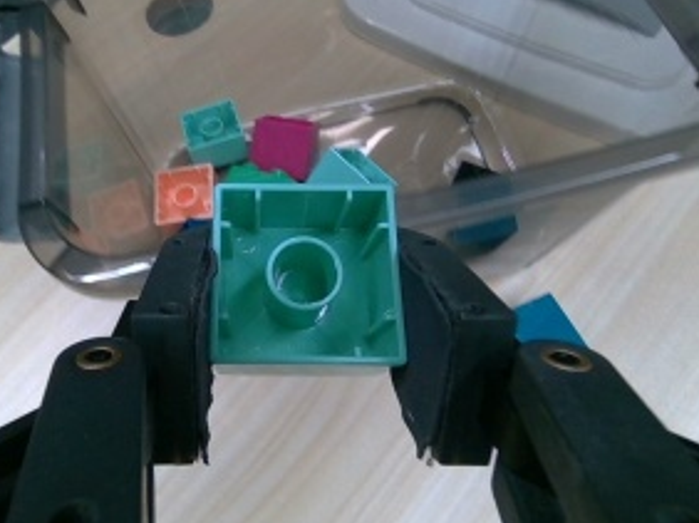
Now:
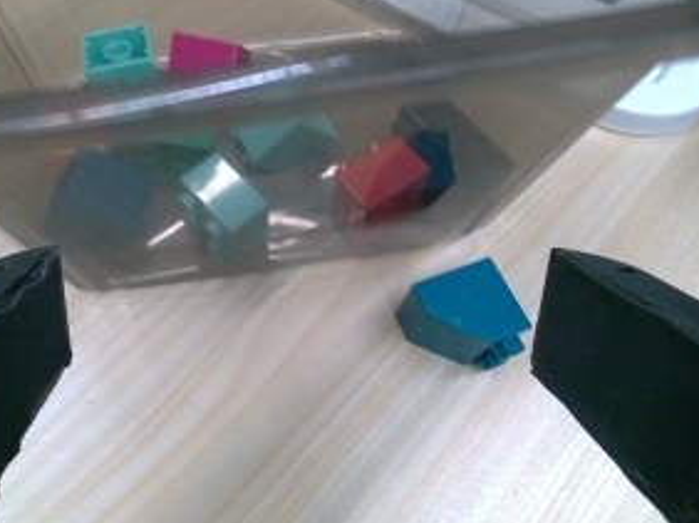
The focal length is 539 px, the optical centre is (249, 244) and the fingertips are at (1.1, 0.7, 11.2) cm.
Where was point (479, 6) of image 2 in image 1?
[530, 52]
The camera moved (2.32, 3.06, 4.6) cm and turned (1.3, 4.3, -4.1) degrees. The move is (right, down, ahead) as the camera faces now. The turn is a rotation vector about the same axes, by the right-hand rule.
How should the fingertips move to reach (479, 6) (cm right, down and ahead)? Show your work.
Same point in image 1: (530, 52)
Lens distortion: small
Corrected for the turn = (530, 52) rotated by (-1.3, -4.3, 4.1) degrees = (490, 90)
Disparity in y = 90 - 6 = 84 px
Pixels from centre = 90 - 244 = -154 px
Depth = (focal length * move down - pixels from centre * move ahead) / disparity = (539 * 3.06 - (-154) * 4.6) / 84 = (1649.34 - (-708.4)) / 84 = 2357.74 / 84 = 28.1 cm
Right of the camera: about 12.1 cm
Down from the camera: about -12.6 cm
From the fingertips = (right, down, depth) - fingertips = (12.1, -12.6, 28.1) - (1.1, 0.7, 11.2) = (11.0, -13.3, 16.9) cm
If I closed now, would that point be between the fingertips? no
